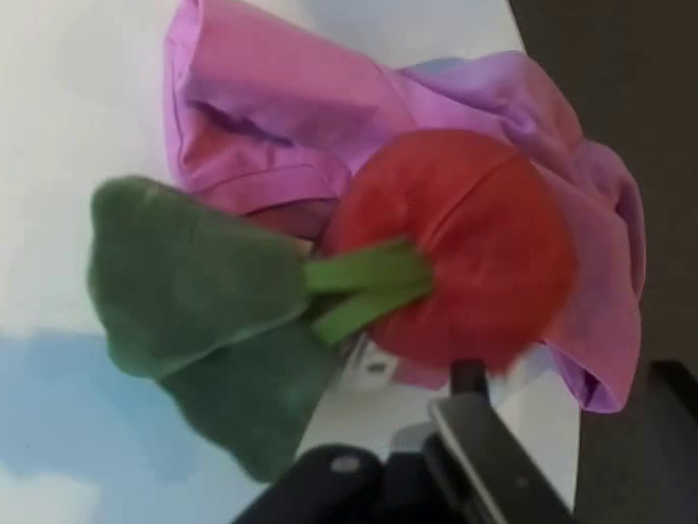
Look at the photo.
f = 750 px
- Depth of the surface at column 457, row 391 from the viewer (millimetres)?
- 146 millimetres
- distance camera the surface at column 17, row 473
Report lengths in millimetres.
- 264 millimetres
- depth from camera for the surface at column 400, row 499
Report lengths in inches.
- 4.4 inches
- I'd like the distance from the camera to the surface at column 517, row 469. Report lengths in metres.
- 0.105 metres
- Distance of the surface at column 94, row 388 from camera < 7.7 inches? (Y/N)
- N
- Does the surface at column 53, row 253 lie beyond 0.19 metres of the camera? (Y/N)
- Y
